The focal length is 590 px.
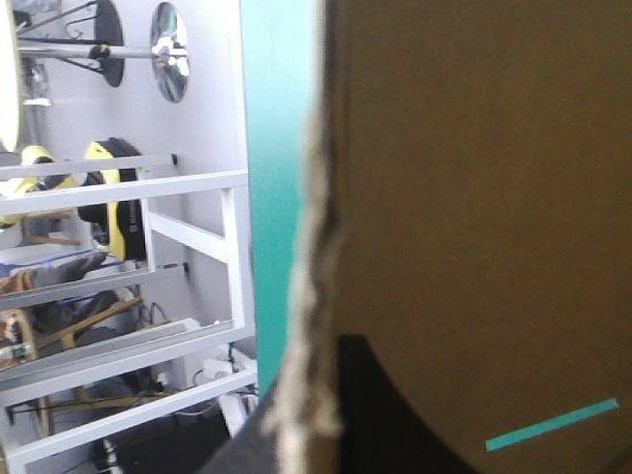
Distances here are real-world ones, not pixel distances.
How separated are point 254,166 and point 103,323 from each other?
149.53 inches

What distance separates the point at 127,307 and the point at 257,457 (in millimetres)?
4171

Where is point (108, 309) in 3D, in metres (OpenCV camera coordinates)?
(-1.401, 0.490, 4.026)

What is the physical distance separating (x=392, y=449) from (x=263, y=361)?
510 mm

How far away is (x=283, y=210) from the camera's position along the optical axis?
1.630 feet

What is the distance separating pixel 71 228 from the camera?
444.4 cm

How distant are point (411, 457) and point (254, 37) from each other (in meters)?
0.465

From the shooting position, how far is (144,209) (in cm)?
382.4

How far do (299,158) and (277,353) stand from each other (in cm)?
19.2

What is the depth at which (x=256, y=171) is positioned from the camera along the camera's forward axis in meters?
0.526

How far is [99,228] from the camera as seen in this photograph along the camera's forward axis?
4.042 meters

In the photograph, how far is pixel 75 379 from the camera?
88.42 inches

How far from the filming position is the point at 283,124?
18.73 inches

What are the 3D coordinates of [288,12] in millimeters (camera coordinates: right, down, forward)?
(-21, -171, 445)

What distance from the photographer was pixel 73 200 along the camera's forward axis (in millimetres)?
2056

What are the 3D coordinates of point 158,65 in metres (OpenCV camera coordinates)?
(-0.854, -0.931, 3.200)

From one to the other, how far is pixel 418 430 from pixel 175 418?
2.896 meters

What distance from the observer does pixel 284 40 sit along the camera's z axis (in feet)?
1.495
